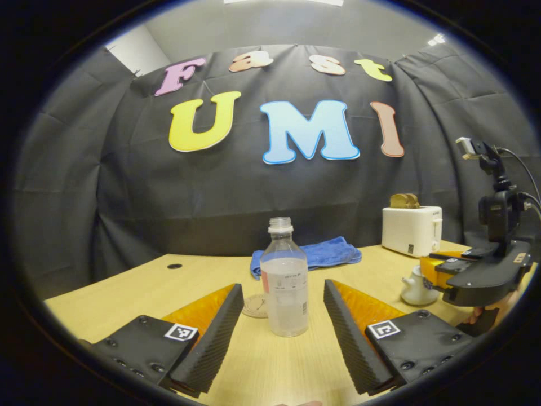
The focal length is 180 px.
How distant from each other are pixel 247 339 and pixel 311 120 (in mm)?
761

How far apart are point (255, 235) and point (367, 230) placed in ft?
1.42

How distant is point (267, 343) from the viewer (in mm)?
190

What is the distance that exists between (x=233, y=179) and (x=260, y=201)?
134 mm

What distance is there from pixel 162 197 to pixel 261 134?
48.7cm

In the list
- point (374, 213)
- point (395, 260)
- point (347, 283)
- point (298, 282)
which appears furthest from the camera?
point (374, 213)

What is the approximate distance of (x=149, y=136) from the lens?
651mm

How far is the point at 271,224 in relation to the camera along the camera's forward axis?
0.727ft

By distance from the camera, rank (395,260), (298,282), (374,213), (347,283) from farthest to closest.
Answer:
(374,213)
(395,260)
(347,283)
(298,282)

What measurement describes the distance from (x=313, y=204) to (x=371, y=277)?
0.34 meters

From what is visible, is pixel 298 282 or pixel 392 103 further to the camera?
pixel 392 103

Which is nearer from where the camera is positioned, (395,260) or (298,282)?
(298,282)

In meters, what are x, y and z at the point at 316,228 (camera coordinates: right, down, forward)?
(0.169, 0.106, 0.633)

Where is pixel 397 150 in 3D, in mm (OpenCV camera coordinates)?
(550, -265, 615)

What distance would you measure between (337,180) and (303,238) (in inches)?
10.75

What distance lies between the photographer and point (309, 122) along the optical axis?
2.029ft

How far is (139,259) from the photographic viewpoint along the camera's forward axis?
65.8 cm

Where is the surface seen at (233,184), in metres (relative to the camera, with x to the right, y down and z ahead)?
(-0.133, -0.077, 0.634)

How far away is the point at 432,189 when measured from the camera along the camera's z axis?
1.995 feet

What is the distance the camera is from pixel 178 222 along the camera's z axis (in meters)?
0.65

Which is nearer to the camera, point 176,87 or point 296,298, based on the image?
point 296,298

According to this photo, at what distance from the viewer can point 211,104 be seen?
64.9 centimetres

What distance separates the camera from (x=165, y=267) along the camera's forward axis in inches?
21.15
